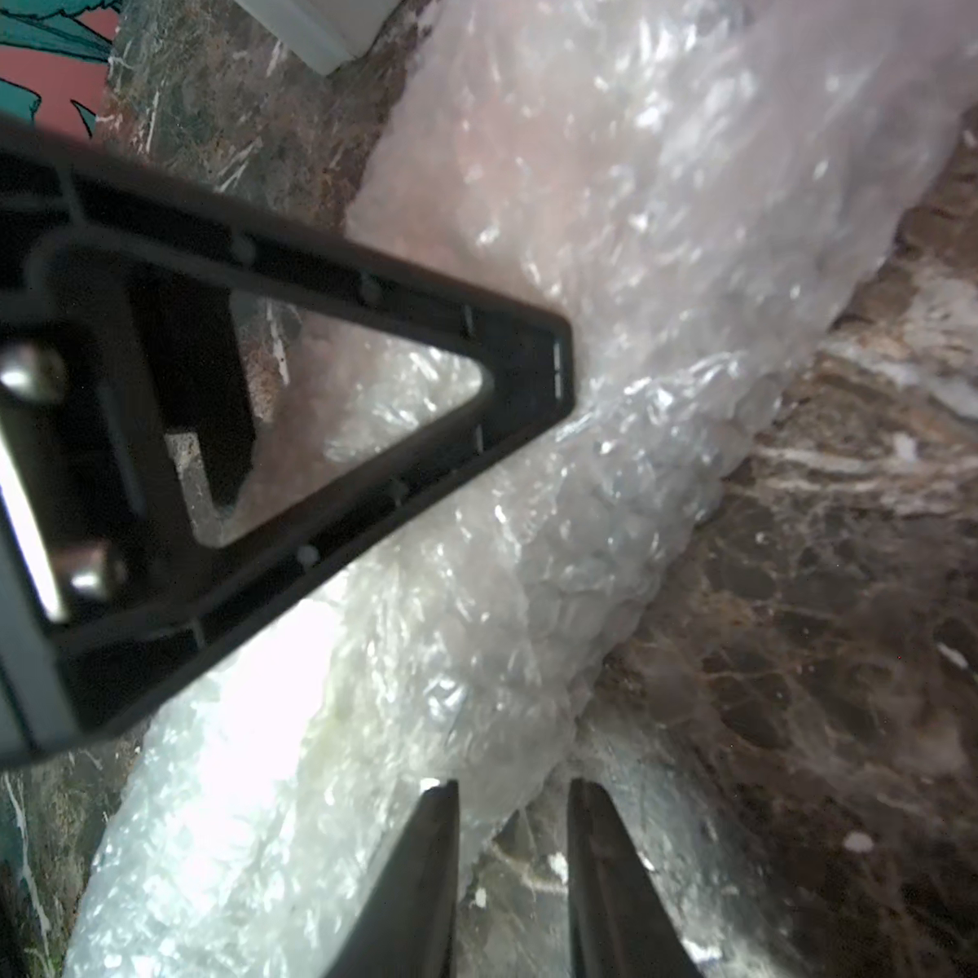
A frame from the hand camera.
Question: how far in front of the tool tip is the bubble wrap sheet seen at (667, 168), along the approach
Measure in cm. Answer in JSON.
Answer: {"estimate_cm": 3.2}

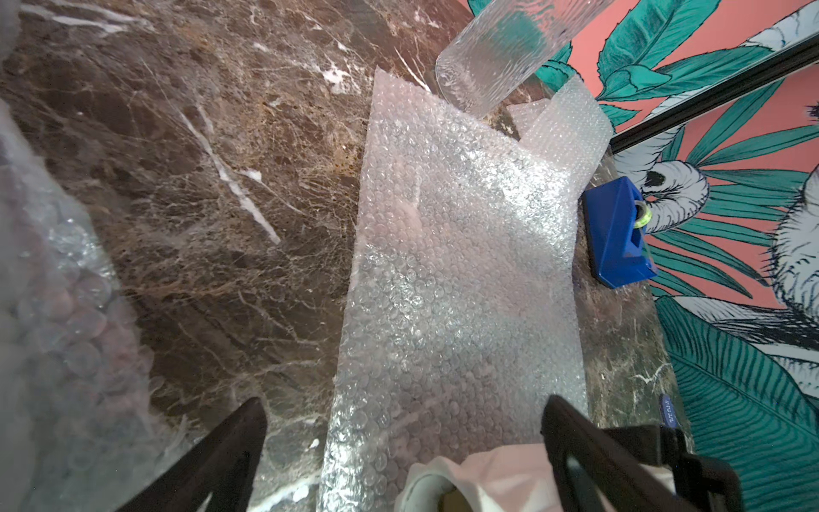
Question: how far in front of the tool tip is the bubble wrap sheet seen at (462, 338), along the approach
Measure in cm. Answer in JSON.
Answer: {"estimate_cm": 12.2}

